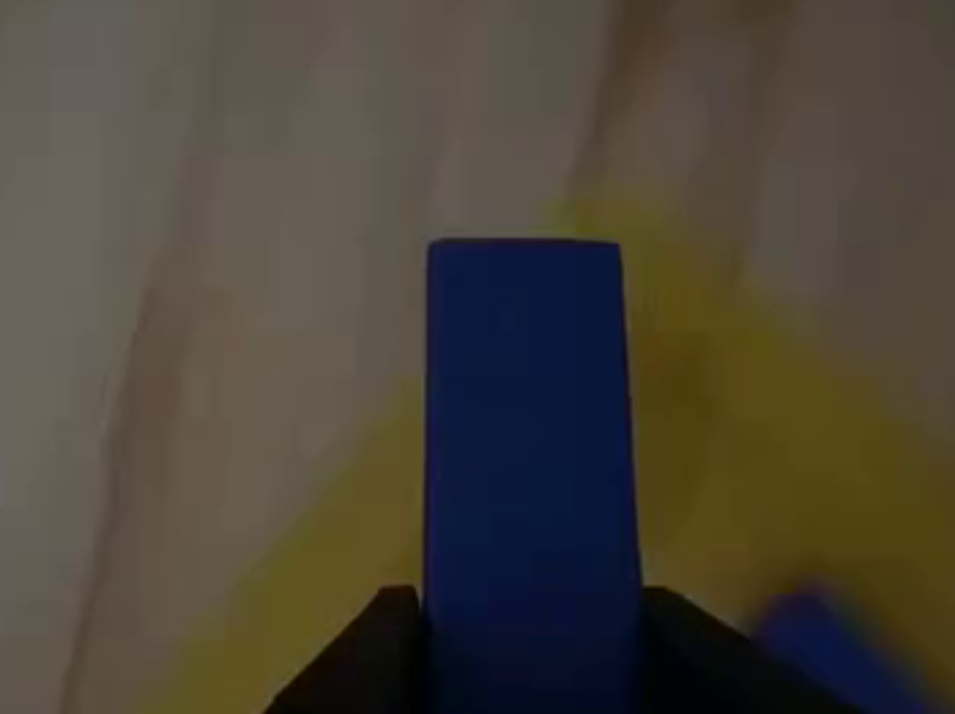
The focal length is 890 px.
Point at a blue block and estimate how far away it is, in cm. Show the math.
Location: (524, 450)
Opposite edges: (425, 563), (638, 563)
Size in the image = 638 - 425 = 213 px
Actual size: about 2.4 cm
Distance = focal length * actual size / size in the image = 890 * 2.4 / 213 = 10.0 cm
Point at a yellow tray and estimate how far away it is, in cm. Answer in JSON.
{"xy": [855, 529], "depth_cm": 23.2}
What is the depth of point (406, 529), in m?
0.267
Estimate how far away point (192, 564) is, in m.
0.286
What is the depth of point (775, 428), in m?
0.241
